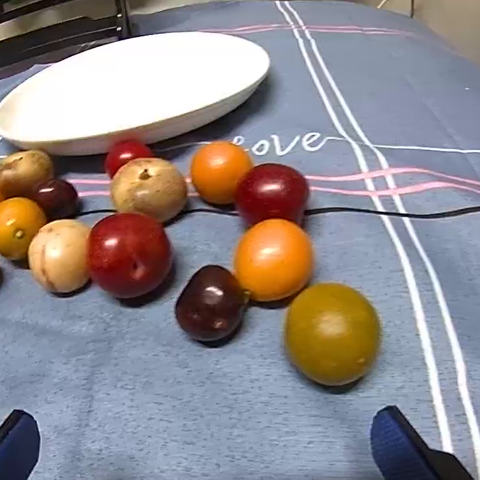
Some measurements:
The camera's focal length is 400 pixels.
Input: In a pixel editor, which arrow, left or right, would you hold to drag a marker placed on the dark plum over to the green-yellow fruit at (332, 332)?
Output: Right.
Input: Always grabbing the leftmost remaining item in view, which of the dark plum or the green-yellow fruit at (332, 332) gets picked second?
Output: The green-yellow fruit.
